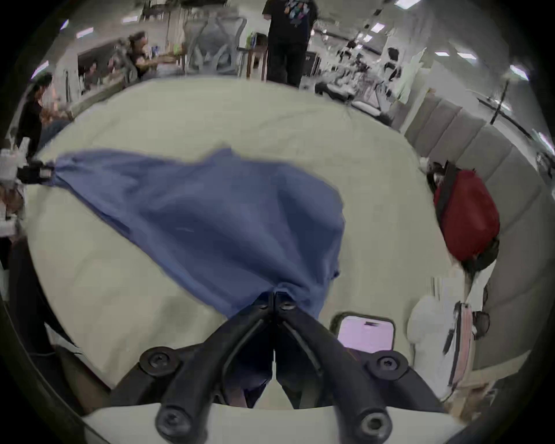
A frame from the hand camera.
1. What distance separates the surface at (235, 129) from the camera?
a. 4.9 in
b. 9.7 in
b
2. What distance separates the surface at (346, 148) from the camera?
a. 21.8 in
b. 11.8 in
b
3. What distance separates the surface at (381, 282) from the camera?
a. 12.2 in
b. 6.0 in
b
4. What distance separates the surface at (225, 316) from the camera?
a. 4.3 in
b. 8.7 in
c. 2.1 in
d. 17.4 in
a
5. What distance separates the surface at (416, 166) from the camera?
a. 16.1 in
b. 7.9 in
a
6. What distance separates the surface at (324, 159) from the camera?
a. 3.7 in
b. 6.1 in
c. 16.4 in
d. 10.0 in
d
